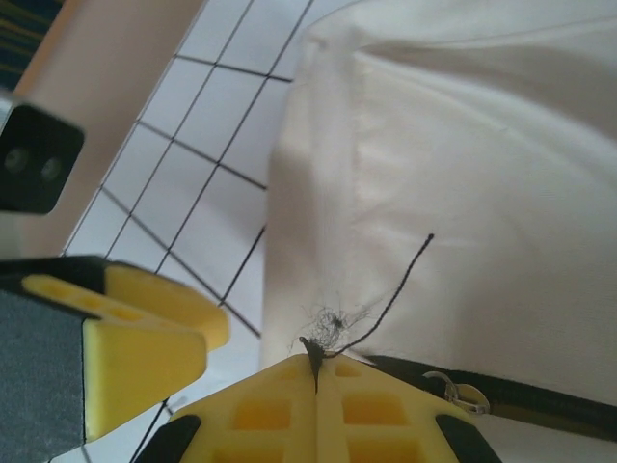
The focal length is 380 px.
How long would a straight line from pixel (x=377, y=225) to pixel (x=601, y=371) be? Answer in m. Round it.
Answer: roughly 0.14 metres
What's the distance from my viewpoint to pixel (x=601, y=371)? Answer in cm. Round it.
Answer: The depth is 17 centimetres.
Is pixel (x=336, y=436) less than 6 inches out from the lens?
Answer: yes
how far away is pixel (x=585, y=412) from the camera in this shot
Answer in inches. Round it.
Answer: Maybe 7 inches.
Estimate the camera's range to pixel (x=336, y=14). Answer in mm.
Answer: 334 millimetres from the camera.
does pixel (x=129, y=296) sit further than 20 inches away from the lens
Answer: no
